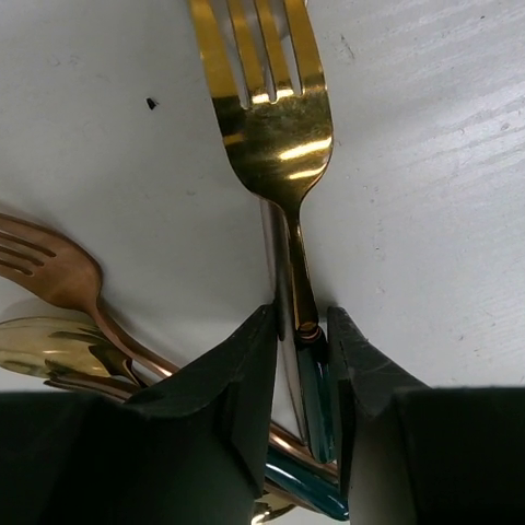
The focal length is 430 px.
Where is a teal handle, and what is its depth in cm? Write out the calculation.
Pixel: (286, 473)
Edge pixels: (300, 498), (314, 474)
Apparent size = √((314 - 300)² + (498 - 474)²) = 28 px
Real size ≈ 1.2 cm
Depth = focal length × real size / apparent size = 430 × 1.2 / 28 = 18.4 cm
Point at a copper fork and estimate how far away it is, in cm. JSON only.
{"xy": [13, 248], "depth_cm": 12.6}
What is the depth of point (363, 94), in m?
0.10
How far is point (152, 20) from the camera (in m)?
0.09
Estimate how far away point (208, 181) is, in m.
0.12
